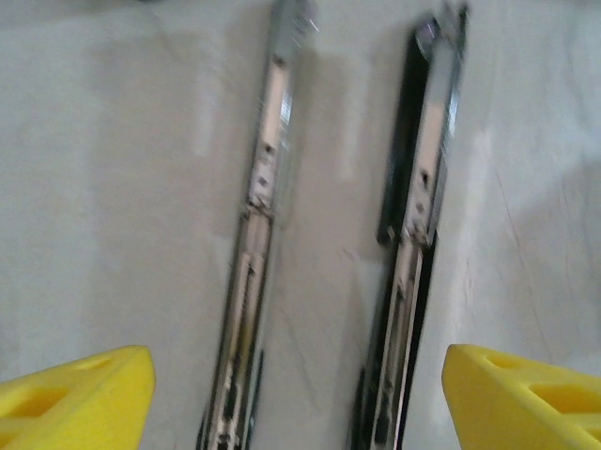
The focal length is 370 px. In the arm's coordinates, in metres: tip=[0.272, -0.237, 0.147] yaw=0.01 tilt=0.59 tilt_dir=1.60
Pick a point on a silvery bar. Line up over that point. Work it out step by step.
Silvery bar: at (258, 244)
Going straight down, the gripper lands at: (300, 313)
Offset right in the image ≈ -0.023 m
Offset up in the image ≈ 0.040 m
Image right, in the arm's axes = (cos(yaw), sin(yaw)) = (cos(0.01), sin(0.01)) = (1.000, 0.010)
Image up, in the arm's axes = (-sin(yaw), cos(yaw)) = (-0.010, 1.000)
Move = offset right * image right + offset up * image up = -0.023 * (1.000, 0.010) + 0.040 * (-0.010, 1.000) = (-0.023, 0.040) m
Target = tip + move = (0.272, -0.237) + (-0.023, 0.040) = (0.249, -0.197) m
Length of the move = sqrt((-0.023)^2 + 0.040^2) = 0.046 m
Already lined up (within 0.02 m)? 0.046 >= 0.02, so no
